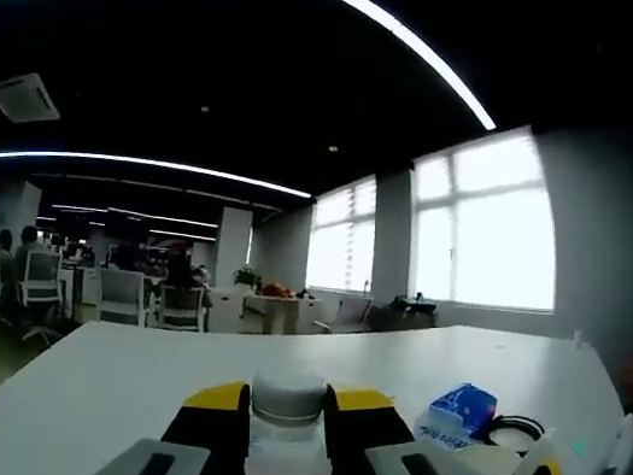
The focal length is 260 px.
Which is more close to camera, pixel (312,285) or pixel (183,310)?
Of pixel (312,285) and pixel (183,310), the shallower in depth is pixel (183,310).
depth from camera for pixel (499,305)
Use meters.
Seen from the camera, pixel (499,305) lies at a depth of 1.92 m.
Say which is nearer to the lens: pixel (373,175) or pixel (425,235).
In the comparison between pixel (373,175) and pixel (425,235), the closer to the camera is pixel (425,235).
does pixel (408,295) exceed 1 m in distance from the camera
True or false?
True.
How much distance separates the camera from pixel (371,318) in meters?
In this image, the depth of pixel (371,318) is roughly 2.72 m.
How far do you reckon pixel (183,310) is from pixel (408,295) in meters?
A string stretched from pixel (183,310) to pixel (408,295) would measure 2.49 m.
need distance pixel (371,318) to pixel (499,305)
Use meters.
Between pixel (371,318) and pixel (499,305), the distance is 1.43 m.
